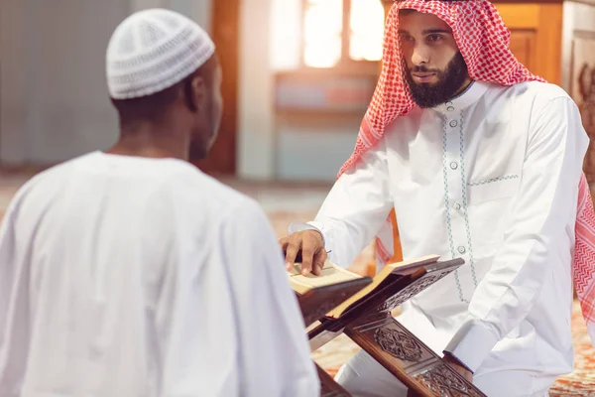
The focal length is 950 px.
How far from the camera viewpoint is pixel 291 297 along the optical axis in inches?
63.3

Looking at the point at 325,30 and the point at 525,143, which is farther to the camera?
the point at 325,30

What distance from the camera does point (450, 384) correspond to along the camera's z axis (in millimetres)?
2350

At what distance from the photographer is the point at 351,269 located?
679cm

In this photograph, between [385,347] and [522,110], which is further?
[522,110]

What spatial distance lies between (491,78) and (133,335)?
1747 millimetres

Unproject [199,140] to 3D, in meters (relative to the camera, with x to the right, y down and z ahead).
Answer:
(-0.18, -0.10, 1.70)

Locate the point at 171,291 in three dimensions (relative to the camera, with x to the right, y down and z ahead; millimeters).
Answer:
(-205, 151, 1538)

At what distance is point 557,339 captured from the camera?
2830 mm

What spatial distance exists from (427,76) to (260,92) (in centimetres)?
1070

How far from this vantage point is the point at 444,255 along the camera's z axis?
2920mm

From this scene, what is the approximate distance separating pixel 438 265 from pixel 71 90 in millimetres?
13160

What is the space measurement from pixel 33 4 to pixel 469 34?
12.9 m

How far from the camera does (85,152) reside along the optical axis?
14656mm

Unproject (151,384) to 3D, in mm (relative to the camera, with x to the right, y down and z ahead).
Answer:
(-241, 307, 1562)

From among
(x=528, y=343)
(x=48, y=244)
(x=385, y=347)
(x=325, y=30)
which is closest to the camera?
(x=48, y=244)

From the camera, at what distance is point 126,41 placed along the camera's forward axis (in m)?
1.63

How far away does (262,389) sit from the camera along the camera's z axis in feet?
5.17

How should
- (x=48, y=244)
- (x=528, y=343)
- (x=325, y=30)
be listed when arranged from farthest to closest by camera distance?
1. (x=325, y=30)
2. (x=528, y=343)
3. (x=48, y=244)

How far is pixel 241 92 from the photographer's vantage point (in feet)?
44.5

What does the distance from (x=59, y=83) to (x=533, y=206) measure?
12986 mm

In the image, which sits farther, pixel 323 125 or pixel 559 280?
pixel 323 125

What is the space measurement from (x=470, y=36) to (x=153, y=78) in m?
1.48
